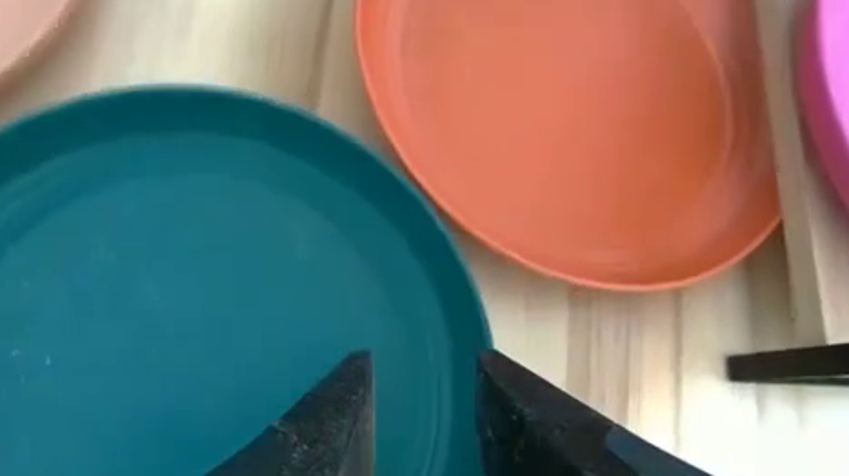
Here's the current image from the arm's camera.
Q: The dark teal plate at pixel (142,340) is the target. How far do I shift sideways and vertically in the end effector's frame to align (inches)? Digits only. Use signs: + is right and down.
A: (-3.4, 1.4)
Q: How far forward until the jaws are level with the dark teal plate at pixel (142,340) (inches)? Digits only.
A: 3.1
